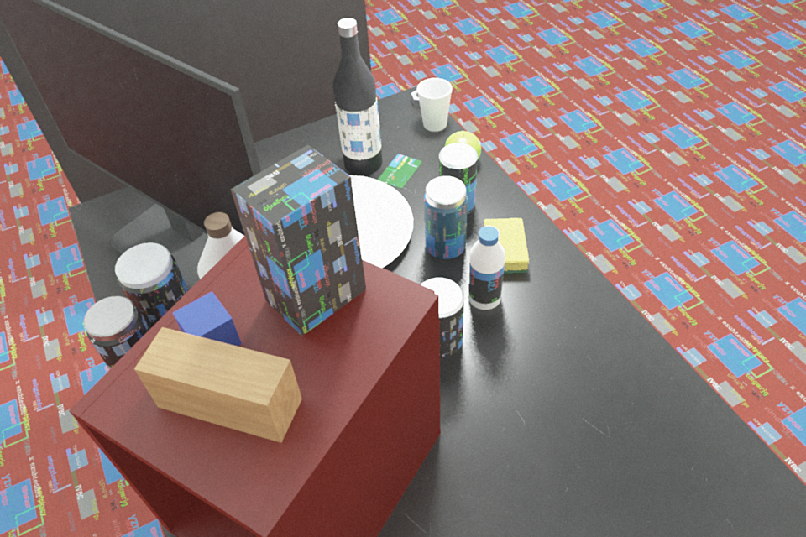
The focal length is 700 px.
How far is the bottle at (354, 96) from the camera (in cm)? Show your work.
Physical size ~ 7.3 cm
Edges: (335, 99), (376, 94)
Size in pixels = sqrt((376 - 335)**2 + (99 - 94)**2) = 41 px
Depth = focal length * physical size / size in pixels = 700 * 7.3 / 41 = 124.6 cm
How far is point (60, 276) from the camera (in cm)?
211.5
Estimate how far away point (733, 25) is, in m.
2.84
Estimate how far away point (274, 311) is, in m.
0.75
